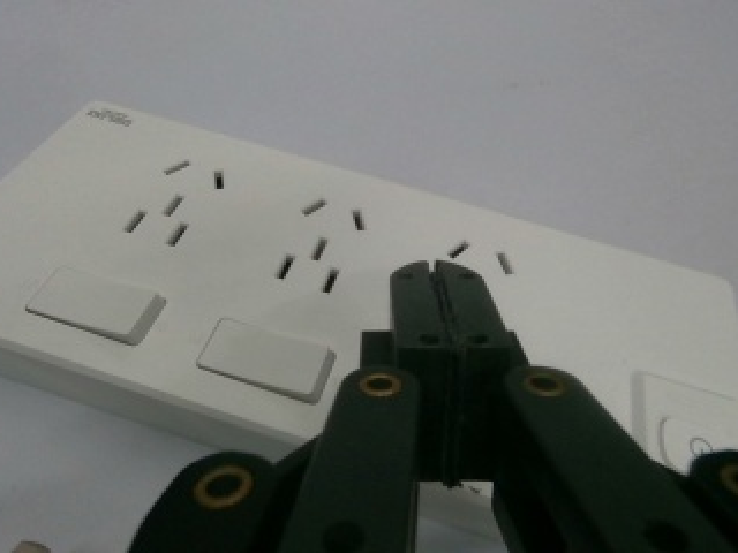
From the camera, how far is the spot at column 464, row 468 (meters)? about 0.079 m
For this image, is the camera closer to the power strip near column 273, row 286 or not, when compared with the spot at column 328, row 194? yes
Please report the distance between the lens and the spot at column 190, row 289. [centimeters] about 12.8 cm
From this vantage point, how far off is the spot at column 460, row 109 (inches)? about 8.9 in
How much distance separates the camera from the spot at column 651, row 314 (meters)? about 0.137 m
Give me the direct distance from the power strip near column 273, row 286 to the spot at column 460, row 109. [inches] about 5.5 in
